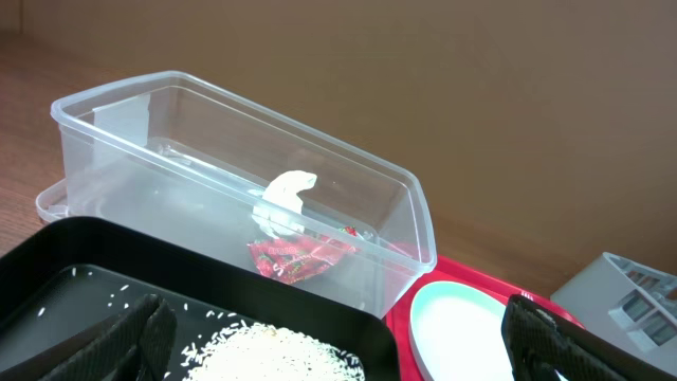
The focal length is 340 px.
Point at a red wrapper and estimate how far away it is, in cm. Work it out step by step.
Pixel: (290, 260)
Opposite edges: (255, 263), (342, 256)
Apparent span = √((342 − 255)² + (263 − 256)²) = 87 px
True span ≈ 7.3 cm
Distance = focal length × true span / apparent span = 340 × 7.3 / 87 = 28.5 cm
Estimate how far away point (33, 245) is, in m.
0.221
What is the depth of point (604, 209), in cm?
62.7
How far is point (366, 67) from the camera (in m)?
0.545
